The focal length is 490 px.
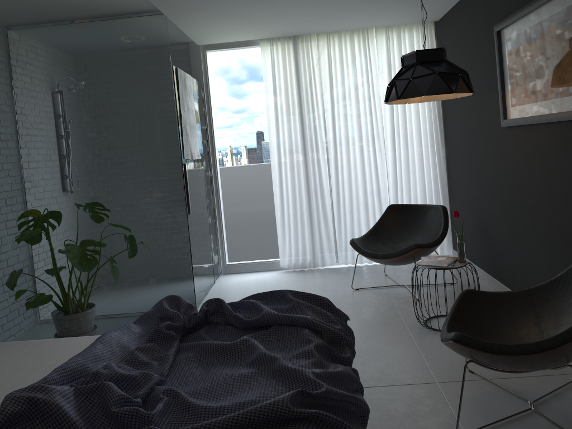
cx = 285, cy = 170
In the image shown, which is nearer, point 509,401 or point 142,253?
point 509,401

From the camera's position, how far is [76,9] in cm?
388

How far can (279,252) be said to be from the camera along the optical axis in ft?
17.9

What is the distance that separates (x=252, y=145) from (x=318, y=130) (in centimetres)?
74

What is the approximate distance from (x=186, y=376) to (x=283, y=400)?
1.82 ft

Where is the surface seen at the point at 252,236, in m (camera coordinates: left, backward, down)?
(0.37, -5.46, 0.73)

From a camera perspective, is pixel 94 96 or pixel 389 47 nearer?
pixel 94 96

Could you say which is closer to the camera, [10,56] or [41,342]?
[41,342]

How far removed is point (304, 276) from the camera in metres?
5.03

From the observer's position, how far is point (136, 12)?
408 cm

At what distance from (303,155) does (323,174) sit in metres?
0.30

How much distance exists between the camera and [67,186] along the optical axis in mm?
4237

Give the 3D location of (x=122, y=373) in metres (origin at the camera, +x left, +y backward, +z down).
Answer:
(0.57, -1.73, 0.72)

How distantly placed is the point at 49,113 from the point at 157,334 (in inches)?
111

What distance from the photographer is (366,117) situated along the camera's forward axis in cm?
520

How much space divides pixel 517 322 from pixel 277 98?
339 cm

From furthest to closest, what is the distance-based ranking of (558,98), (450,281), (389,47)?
(389,47)
(450,281)
(558,98)

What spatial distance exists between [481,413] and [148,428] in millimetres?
1677

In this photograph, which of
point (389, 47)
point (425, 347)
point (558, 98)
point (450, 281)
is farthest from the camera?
point (389, 47)

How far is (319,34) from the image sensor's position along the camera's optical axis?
519 centimetres

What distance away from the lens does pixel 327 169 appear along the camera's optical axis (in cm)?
526

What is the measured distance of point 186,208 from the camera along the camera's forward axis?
4.20m

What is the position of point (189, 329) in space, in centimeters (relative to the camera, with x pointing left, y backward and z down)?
(44, -225, 73)
